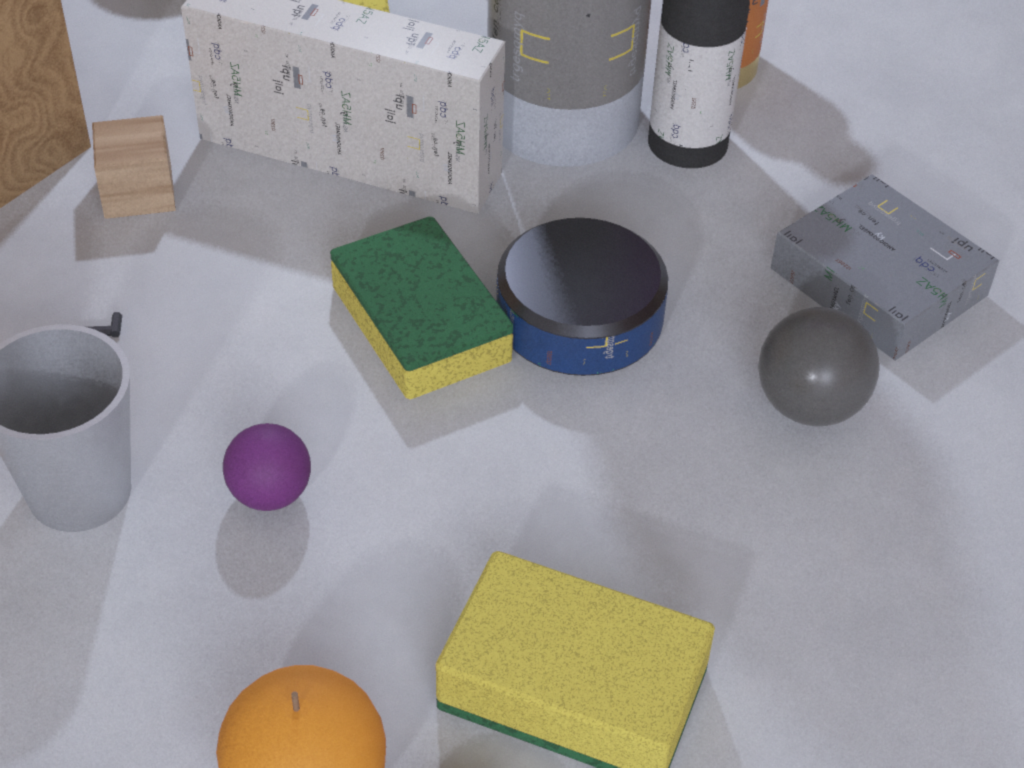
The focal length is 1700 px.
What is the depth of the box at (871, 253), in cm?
87.4
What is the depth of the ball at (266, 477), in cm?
76.2
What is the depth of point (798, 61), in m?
1.014
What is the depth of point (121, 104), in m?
0.972
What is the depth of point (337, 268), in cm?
85.3
